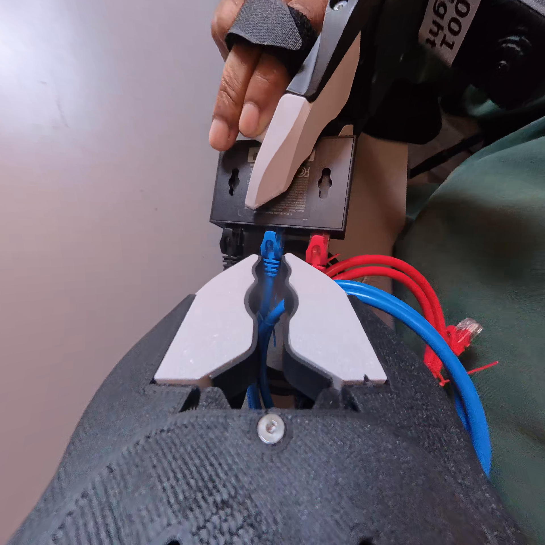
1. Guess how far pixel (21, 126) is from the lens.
The estimated depth of pixel (21, 126) from the camera is 13.1 centimetres.
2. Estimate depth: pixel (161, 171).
In camera coordinates, pixel (161, 171) has a depth of 16.1 centimetres.
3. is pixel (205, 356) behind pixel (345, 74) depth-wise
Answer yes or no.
no
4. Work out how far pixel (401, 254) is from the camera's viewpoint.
The distance from the camera to pixel (401, 254) comes out to 25.0 centimetres.
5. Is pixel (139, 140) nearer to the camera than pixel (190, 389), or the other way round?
Looking at pixel (190, 389) and pixel (139, 140), the camera sits closer to pixel (190, 389).
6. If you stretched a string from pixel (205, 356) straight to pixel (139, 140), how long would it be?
A straight line from pixel (205, 356) to pixel (139, 140) would be 16.2 centimetres long.
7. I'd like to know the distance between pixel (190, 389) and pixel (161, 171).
The distance of pixel (190, 389) from pixel (161, 171) is about 15.3 centimetres.
